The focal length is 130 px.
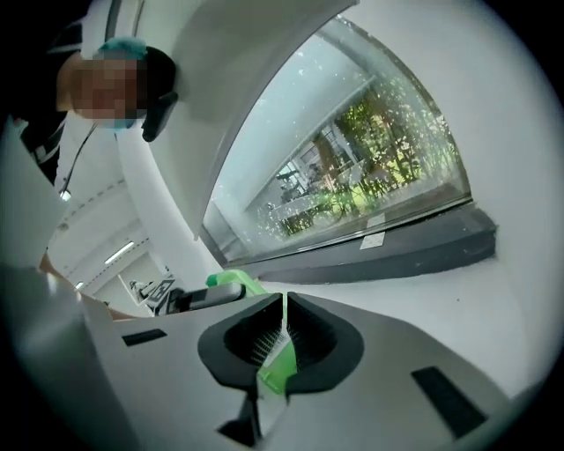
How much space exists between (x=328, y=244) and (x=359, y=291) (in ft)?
0.468

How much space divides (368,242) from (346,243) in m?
0.056

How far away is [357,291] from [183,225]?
74.2cm

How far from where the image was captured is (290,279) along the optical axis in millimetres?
375

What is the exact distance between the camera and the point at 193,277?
54.5 centimetres

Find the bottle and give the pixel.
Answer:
[249, 284]

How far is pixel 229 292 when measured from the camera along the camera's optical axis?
0.178 m

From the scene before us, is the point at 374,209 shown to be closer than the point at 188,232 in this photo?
Yes

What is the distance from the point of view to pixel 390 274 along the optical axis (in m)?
0.166

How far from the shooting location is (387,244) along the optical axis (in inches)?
7.20

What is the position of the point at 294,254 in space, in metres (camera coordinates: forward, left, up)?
(0.431, -0.038, -0.095)

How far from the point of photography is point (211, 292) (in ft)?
0.574

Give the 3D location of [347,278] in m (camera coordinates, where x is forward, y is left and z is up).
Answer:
(0.230, -0.123, -0.102)

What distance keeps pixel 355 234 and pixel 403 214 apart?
4.22 inches

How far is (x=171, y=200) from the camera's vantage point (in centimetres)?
56.2

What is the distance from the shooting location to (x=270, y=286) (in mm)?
442

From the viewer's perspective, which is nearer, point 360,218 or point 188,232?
point 360,218

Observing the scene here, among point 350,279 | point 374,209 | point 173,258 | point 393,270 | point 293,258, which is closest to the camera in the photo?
point 393,270
